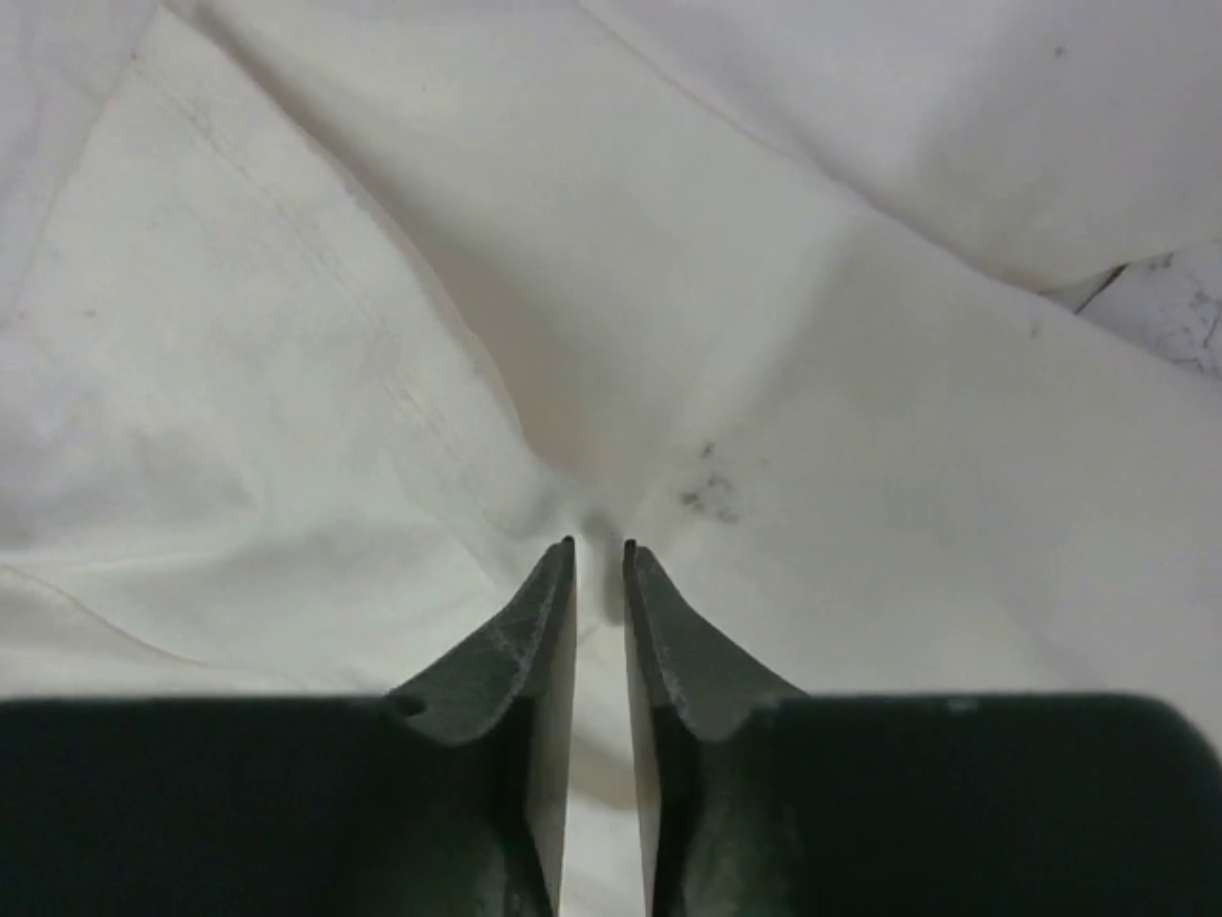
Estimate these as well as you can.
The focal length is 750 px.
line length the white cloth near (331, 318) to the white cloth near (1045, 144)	17.3 cm
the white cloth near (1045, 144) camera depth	16.1 cm
